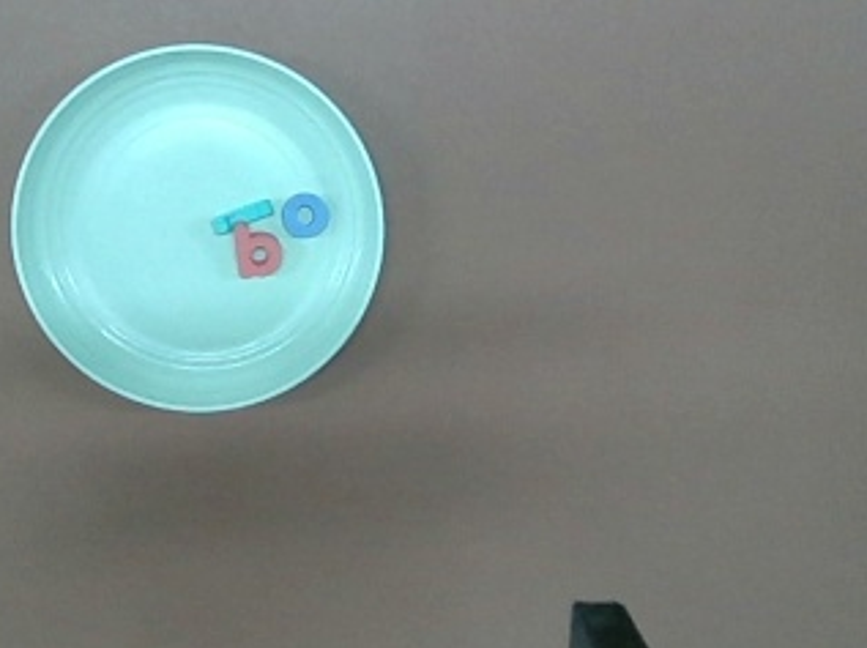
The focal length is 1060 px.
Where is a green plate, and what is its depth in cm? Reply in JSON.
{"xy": [184, 135], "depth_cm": 57.6}
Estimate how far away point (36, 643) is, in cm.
61.4
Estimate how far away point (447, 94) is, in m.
0.588
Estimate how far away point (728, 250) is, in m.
0.609
